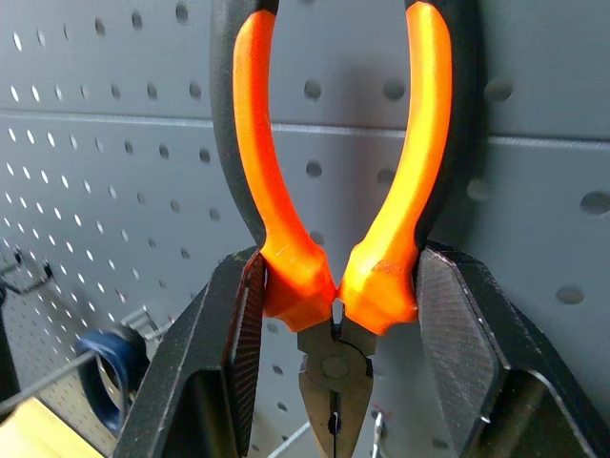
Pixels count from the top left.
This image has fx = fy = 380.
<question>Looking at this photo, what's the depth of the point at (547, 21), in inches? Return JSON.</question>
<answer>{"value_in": 3.0}</answer>
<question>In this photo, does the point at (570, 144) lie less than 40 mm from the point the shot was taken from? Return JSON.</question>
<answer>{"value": false}</answer>
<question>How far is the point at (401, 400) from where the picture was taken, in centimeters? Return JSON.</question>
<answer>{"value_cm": 13.8}</answer>
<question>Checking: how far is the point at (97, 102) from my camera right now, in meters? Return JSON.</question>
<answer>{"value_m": 0.165}</answer>
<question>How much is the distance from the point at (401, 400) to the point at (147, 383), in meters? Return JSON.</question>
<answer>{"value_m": 0.106}</answer>
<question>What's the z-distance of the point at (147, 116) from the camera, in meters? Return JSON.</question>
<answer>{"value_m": 0.153}</answer>
